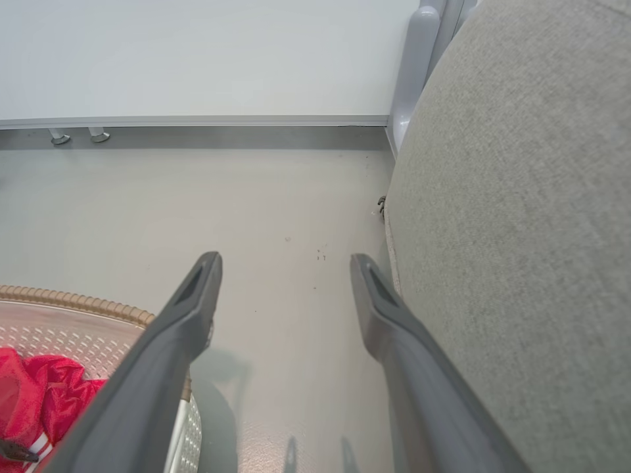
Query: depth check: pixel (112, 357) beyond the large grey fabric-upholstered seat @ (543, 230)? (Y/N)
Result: Y
